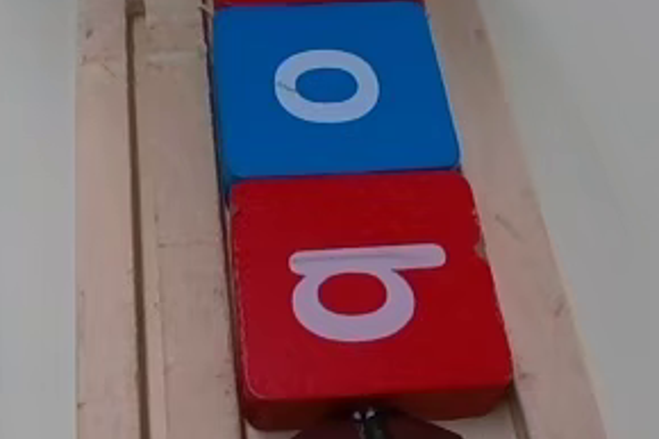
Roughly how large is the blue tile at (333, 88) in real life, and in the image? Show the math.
Physical size: about 3.1 cm
Endpoints: (217, 96), (441, 81)
Size in the image = sqrt((441 - 217)^2 + (96 - 81)^2) = 225 px
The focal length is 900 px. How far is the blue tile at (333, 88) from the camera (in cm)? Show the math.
Depth = focal length * physical size / size in the image = 900 * 3.1 / 225 = 12.4 cm
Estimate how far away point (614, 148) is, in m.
0.135
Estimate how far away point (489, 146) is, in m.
0.127
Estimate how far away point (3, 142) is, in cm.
13.0
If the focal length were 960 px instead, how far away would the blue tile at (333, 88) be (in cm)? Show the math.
Depth = focal length * physical size / size in the image = 960 * 3.1 / 225 = 13.2 cm
